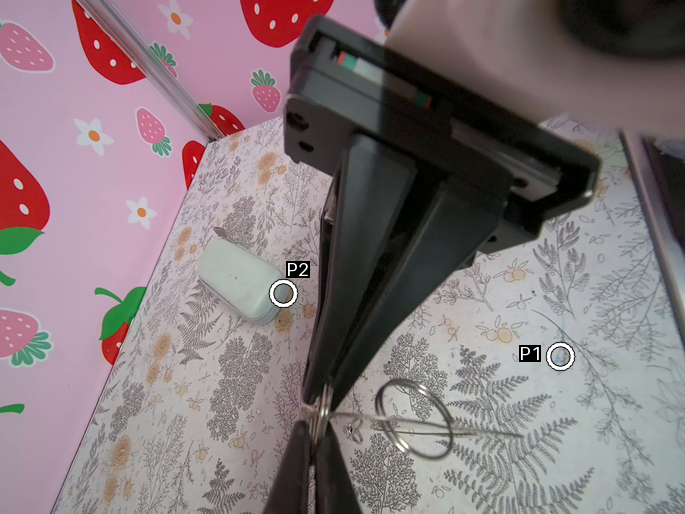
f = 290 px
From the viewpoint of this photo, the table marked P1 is 25.3 cm away.
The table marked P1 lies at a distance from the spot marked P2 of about 28.4 cm.
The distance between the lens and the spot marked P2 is 36.9 cm.
